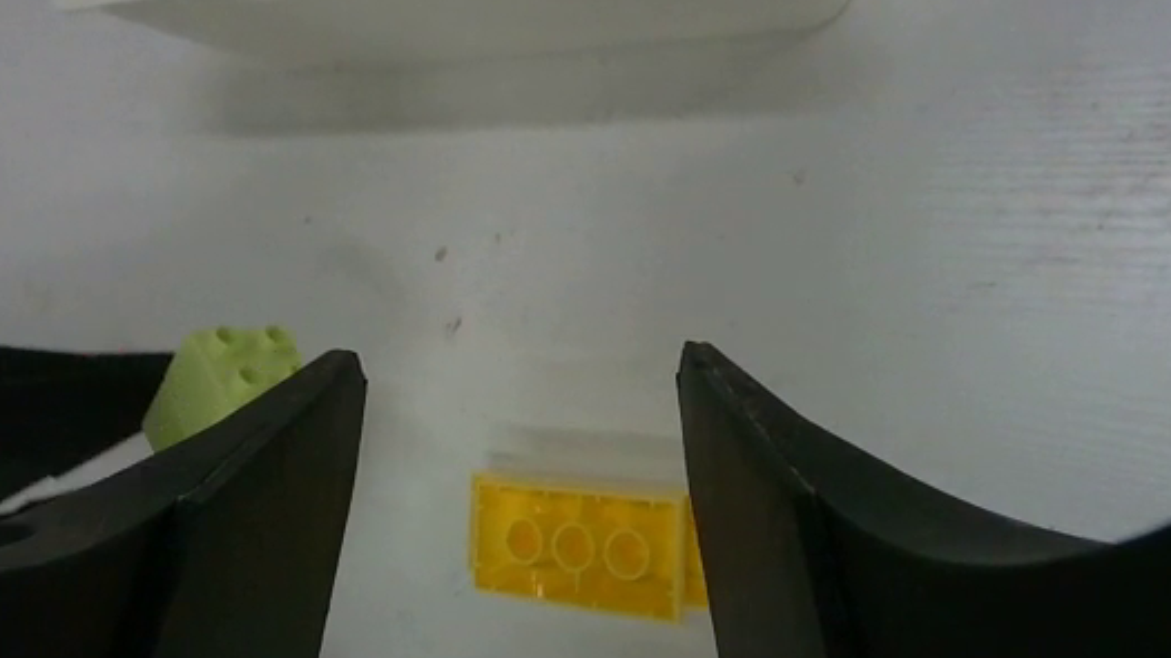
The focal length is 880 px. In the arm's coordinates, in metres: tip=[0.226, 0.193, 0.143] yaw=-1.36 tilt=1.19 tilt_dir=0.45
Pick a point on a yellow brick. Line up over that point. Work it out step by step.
Yellow brick: at (583, 549)
Going straight down, the gripper lands at: (753, 408)
Gap right in the picture ~ -0.040 m
Gap up in the picture ~ -0.038 m
Picture right, in the arm's axes = (cos(yaw), sin(yaw)) = (cos(-1.36), sin(-1.36)) = (0.209, -0.978)
Picture up, in the arm's axes = (-sin(yaw), cos(yaw)) = (0.978, 0.209)
Move = gap right * picture right + gap up * picture up = -0.040 * (0.209, -0.978) + (-0.038) * (0.978, 0.209) = (-0.046, 0.031) m
New position = tip + move = (0.226, 0.193) + (-0.046, 0.031) = (0.180, 0.224) m
Distance to move = sqrt((-0.046)**2 + 0.031**2) = 0.055 m
Lined up before moving (within 0.02 m)? 0.055 >= 0.02, so no
